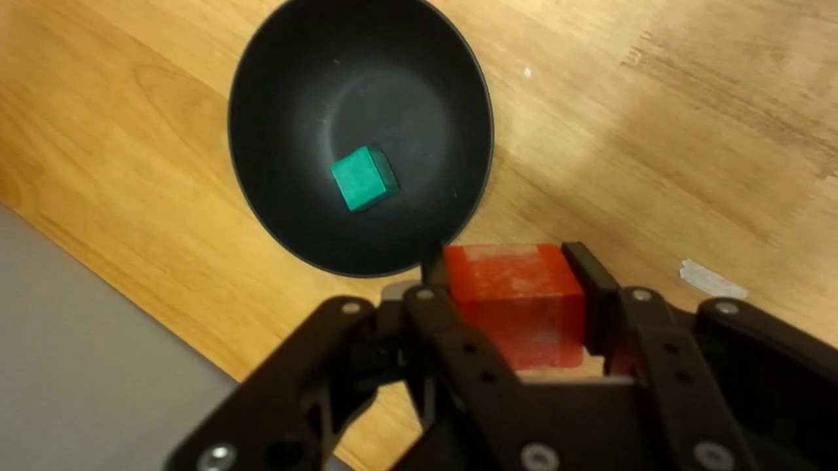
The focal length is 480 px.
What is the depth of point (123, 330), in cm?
42.2
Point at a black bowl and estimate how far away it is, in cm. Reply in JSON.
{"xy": [412, 118], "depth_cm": 33.6}
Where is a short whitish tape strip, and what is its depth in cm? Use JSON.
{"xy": [713, 280], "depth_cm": 30.1}
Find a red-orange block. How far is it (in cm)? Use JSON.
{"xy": [517, 288], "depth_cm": 14.1}
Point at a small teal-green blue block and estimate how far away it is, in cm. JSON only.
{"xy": [361, 178], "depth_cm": 32.8}
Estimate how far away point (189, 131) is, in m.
0.40
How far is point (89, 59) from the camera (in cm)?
41.3
